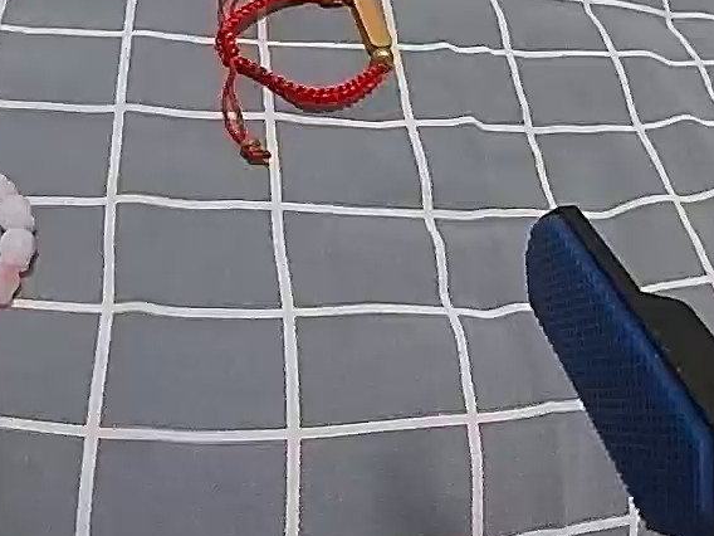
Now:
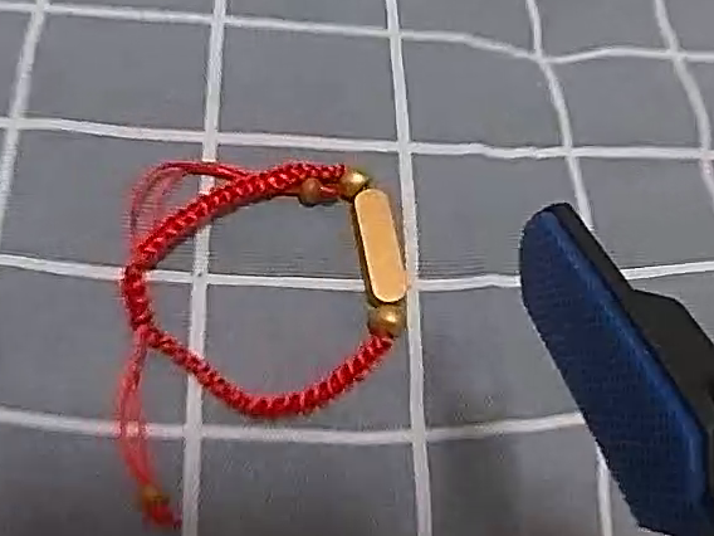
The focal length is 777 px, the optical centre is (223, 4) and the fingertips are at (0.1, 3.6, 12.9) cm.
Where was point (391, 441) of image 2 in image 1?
[395, 126]
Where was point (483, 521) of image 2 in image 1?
[463, 176]
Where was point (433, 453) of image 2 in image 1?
[422, 135]
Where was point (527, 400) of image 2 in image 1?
[479, 111]
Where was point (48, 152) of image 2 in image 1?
out of view
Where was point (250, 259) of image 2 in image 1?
[293, 34]
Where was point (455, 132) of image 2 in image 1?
out of view
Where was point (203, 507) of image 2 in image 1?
[281, 156]
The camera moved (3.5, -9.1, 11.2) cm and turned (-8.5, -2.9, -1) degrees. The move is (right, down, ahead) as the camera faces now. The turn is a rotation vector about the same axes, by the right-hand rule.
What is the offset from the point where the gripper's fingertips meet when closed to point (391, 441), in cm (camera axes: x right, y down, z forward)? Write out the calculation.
In image 1: (395, 126)
Lens distortion: too large to triangulate
Depth ~ 14.8 cm
Right of the camera ~ 3.7 cm
Down from the camera ~ 9.6 cm
From the fingertips = (right, down, depth) - fingertips = (3.7, 9.6, 14.8) - (0.1, 3.6, 12.9) = (3.6, 6.0, 1.9) cm
Would the fingertips close on that exact spot? no
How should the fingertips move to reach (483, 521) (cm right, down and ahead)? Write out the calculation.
In image 1: (463, 176)
Lens distortion: too large to triangulate
Depth ~ 13.5 cm
Right of the camera ~ 5.7 cm
Down from the camera ~ 11.3 cm
From the fingertips = (right, down, depth) - fingertips = (5.7, 11.3, 13.5) - (0.1, 3.6, 12.9) = (5.6, 7.7, 0.6) cm
Would the fingertips close on that exact spot? no
